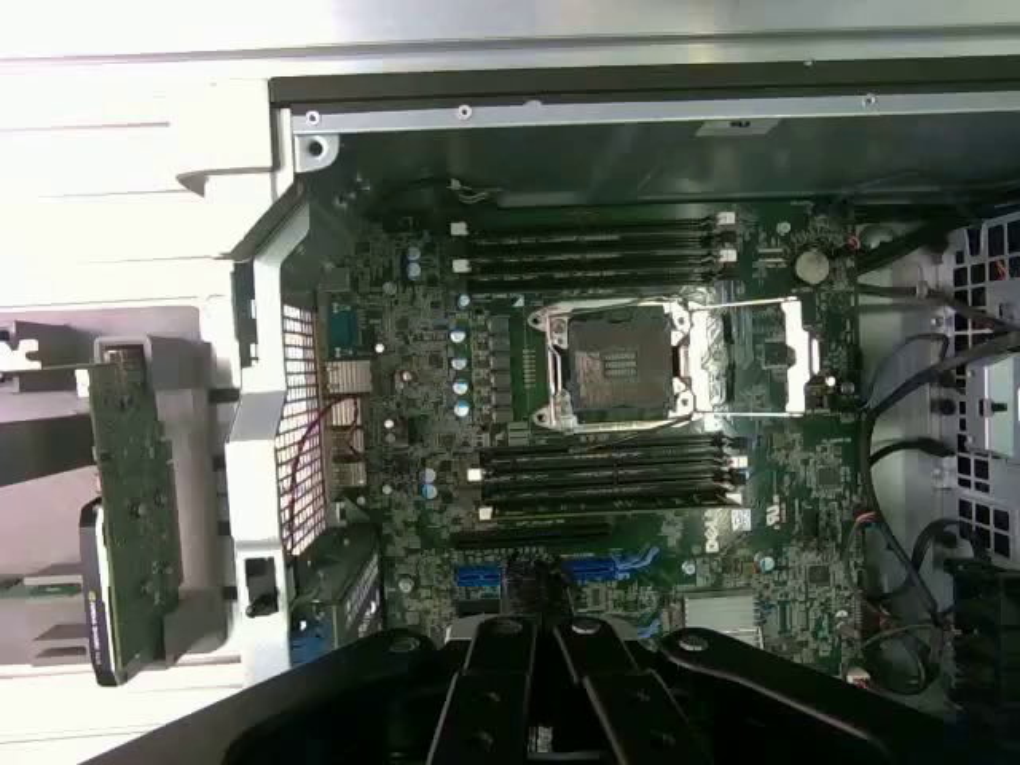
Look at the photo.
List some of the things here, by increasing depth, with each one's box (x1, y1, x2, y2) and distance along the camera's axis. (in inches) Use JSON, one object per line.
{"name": "black RAM slot", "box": [472, 217, 716, 247], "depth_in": 13.9}
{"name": "black cable", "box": [875, 518, 990, 602], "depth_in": 14.1}
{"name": "black RAM slot", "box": [469, 234, 717, 265], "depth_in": 14.1}
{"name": "black RAM slot", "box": [470, 250, 717, 277], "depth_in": 14.1}
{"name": "black RAM slot", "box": [467, 268, 720, 293], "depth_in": 14.1}
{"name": "black RAM slot", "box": [481, 448, 725, 477], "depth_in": 14.1}
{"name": "black RAM slot", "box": [492, 486, 728, 521], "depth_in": 14.2}
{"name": "black cable", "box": [859, 623, 940, 696], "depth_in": 14.2}
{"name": "green computer motherboard", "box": [320, 202, 861, 674], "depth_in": 14.2}
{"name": "black RAM slot", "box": [484, 473, 725, 505], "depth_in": 14.3}
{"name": "black RAM slot", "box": [451, 523, 612, 551], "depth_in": 14.3}
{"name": "black RAM slot", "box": [483, 461, 725, 497], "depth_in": 14.3}
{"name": "black RAM slot", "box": [481, 432, 746, 459], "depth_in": 14.3}
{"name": "black cable", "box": [856, 188, 1020, 274], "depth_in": 14.7}
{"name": "black cable", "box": [857, 284, 1020, 332], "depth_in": 14.9}
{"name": "black cable", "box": [869, 437, 956, 467], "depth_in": 15.0}

